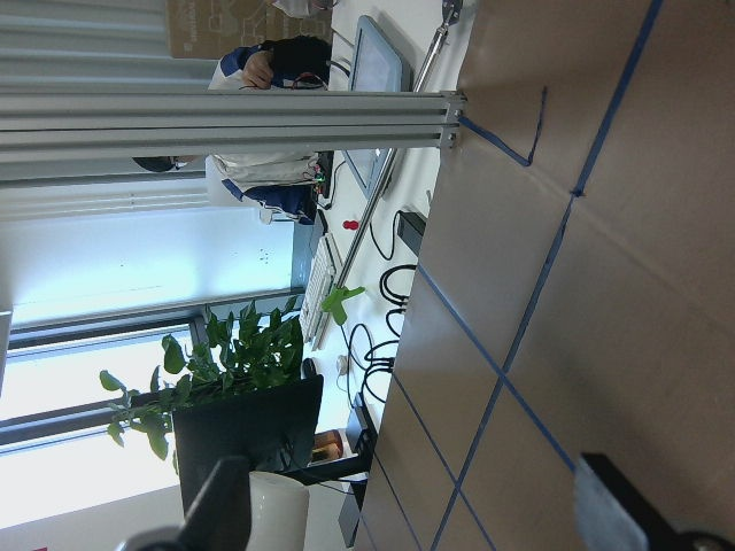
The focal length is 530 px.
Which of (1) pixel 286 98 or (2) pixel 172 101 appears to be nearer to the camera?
(2) pixel 172 101

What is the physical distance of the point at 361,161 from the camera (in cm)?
109.8

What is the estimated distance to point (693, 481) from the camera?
1.413 ft

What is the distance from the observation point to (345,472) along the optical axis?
4.140ft

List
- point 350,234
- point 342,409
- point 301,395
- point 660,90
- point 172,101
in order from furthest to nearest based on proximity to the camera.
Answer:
1. point 342,409
2. point 350,234
3. point 301,395
4. point 172,101
5. point 660,90

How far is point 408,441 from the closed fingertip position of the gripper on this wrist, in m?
0.82

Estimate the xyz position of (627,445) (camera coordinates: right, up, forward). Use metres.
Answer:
(0.237, -0.157, 0.489)

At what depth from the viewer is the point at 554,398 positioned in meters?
0.57

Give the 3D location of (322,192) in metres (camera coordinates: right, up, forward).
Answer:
(-0.126, 0.219, 1.406)

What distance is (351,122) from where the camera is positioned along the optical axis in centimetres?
60.1

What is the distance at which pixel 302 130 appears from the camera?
585mm

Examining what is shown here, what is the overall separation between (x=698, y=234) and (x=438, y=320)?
0.42 meters

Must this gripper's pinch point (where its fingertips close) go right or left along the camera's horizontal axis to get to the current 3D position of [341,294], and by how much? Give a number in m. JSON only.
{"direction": "left", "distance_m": 0.074}

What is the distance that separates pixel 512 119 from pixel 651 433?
339mm

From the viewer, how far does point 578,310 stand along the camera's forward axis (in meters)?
0.52

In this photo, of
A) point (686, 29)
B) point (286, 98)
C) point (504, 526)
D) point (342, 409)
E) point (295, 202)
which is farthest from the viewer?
point (295, 202)

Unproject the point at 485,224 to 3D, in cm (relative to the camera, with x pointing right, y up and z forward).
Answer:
(14.0, 6.2, 64.9)

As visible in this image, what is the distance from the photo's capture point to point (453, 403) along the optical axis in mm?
779

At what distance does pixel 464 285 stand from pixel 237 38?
8.288 feet

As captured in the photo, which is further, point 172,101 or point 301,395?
point 301,395

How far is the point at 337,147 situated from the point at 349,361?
0.85m

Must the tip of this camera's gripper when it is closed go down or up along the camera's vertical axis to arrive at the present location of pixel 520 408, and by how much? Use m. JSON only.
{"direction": "down", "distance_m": 0.099}

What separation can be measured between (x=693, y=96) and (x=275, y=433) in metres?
1.05

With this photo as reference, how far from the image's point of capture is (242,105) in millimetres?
548

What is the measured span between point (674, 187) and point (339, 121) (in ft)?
1.12

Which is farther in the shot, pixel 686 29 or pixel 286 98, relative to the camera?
pixel 286 98

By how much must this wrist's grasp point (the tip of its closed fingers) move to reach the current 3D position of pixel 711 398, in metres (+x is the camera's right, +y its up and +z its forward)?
(0.250, -0.037, 0.248)
